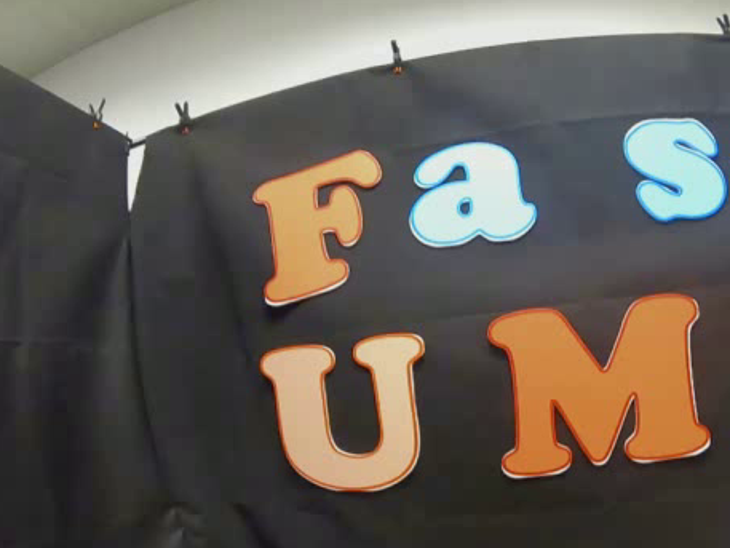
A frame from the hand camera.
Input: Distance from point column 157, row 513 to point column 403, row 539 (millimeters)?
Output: It comes to 480 millimeters.
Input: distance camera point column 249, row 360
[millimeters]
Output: 916 millimeters, roughly.
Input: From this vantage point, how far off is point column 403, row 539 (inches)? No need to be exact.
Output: Around 29 inches.
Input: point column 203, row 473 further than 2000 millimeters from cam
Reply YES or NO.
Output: NO.
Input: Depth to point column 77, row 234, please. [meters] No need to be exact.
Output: Looks like 0.92 meters.
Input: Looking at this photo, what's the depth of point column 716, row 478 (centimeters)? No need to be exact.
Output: About 60 centimeters from the camera.
